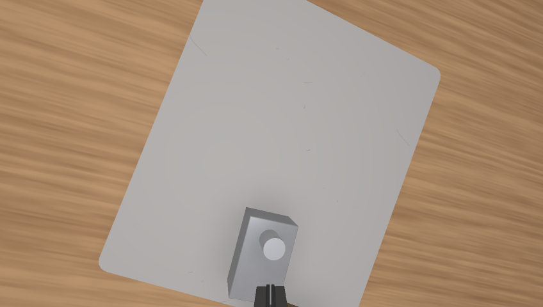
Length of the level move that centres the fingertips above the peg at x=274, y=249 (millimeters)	16
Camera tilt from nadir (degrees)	11
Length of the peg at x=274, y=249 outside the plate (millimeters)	23
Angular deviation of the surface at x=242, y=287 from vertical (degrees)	90
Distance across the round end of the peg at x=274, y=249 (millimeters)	18
